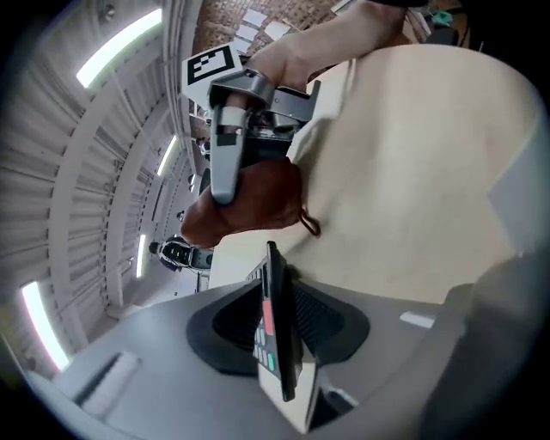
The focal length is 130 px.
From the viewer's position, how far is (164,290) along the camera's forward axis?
3255 mm

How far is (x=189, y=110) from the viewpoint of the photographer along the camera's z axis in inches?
102.48

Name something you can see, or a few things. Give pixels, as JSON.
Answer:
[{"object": "cloth", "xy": [249, 201]}, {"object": "calculator", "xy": [280, 334]}]

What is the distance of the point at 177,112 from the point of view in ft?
7.791
